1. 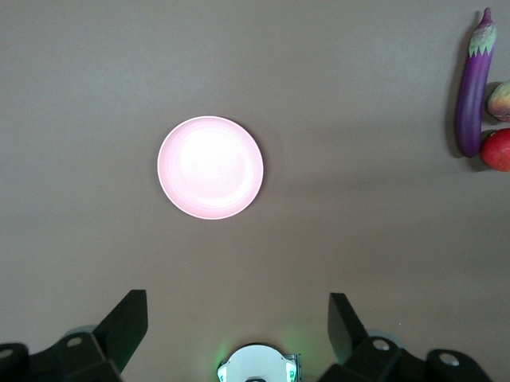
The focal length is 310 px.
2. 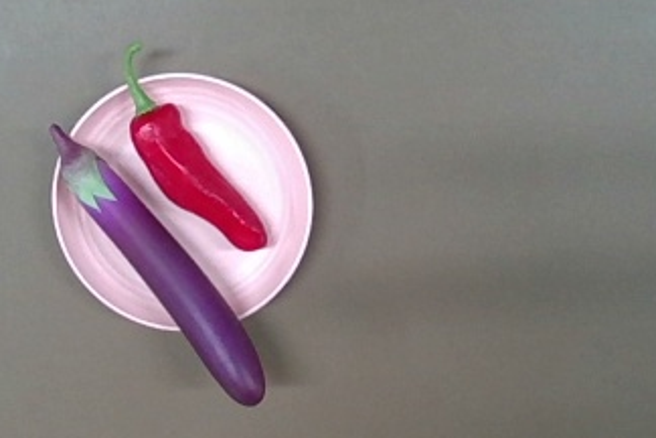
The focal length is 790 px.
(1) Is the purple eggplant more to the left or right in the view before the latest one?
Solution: right
